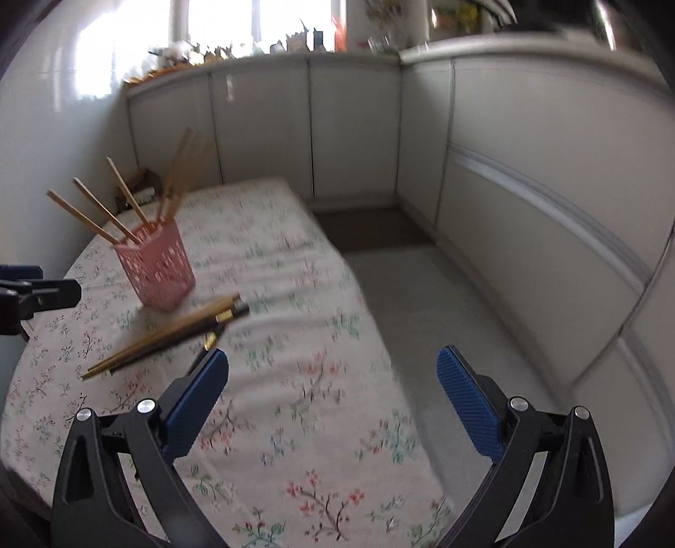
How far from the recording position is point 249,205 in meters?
0.537

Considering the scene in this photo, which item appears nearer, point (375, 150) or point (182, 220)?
point (182, 220)

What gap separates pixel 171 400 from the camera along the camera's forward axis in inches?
2.62

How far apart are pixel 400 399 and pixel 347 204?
1115 mm

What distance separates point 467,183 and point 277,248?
0.619m

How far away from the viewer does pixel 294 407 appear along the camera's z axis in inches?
7.73

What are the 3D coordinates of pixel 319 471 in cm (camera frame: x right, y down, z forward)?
(-1.0, 14.1, 15.2)

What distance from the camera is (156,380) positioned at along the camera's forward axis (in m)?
0.207

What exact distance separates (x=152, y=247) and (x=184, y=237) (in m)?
0.222

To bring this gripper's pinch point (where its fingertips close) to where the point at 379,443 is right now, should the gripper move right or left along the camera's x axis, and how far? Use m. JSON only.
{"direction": "right", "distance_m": 0.034}

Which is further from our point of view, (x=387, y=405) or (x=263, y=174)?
(x=263, y=174)

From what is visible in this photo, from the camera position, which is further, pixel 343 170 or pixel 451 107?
pixel 343 170

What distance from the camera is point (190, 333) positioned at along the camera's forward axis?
260 mm

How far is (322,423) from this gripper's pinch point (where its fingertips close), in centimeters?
9.7

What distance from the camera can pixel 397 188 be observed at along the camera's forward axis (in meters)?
1.197

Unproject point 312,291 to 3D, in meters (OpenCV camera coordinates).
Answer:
(-0.025, 0.015, 0.311)

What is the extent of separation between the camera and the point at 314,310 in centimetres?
28.7

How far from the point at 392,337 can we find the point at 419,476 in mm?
507

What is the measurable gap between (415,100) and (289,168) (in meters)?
0.610

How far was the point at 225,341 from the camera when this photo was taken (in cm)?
25.4

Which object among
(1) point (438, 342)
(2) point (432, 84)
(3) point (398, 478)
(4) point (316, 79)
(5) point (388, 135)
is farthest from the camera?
(5) point (388, 135)

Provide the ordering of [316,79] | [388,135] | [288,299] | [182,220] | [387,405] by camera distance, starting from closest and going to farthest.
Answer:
[387,405] → [288,299] → [182,220] → [316,79] → [388,135]

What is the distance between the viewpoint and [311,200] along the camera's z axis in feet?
3.807

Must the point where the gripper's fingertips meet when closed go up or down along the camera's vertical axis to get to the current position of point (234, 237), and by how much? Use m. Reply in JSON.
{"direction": "up", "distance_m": 0.111}

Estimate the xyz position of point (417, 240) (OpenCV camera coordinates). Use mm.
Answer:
(345, -159, 1016)

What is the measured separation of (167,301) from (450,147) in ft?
2.834

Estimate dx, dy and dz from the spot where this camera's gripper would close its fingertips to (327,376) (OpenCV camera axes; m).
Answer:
(-0.006, 0.050, 0.091)
